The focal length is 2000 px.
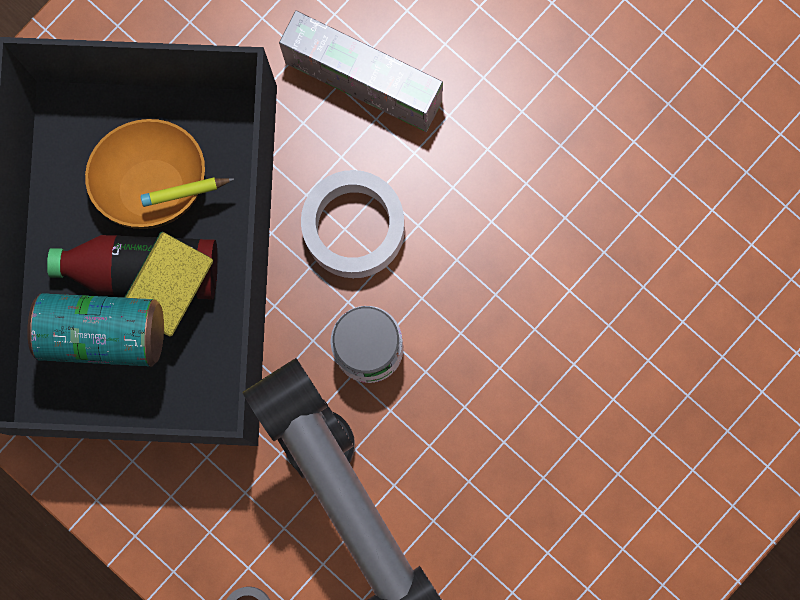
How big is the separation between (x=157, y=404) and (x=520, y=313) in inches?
15.29

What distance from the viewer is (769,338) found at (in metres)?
2.075

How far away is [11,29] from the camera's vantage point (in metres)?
3.037

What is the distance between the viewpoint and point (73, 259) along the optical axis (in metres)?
2.044

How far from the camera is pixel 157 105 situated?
2111 mm

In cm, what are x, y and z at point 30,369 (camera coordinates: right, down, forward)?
(-38.4, 7.2, 208.0)

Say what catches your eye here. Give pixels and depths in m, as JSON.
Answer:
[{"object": "can", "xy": [96, 329], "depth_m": 1.933}, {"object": "sponge", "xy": [170, 278], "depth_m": 1.998}]

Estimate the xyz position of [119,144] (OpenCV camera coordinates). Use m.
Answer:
(-0.293, -0.162, 2.089)

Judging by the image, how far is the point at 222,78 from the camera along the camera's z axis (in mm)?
2063

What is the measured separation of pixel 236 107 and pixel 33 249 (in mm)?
260

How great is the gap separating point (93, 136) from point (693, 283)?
64.8cm

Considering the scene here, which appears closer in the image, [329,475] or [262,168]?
[329,475]

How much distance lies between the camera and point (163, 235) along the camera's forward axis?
1.991 meters

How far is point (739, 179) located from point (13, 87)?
2.471ft

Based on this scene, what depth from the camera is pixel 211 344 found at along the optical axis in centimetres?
208.0

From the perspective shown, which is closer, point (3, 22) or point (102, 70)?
point (102, 70)

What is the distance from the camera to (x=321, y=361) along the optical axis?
207.9 cm
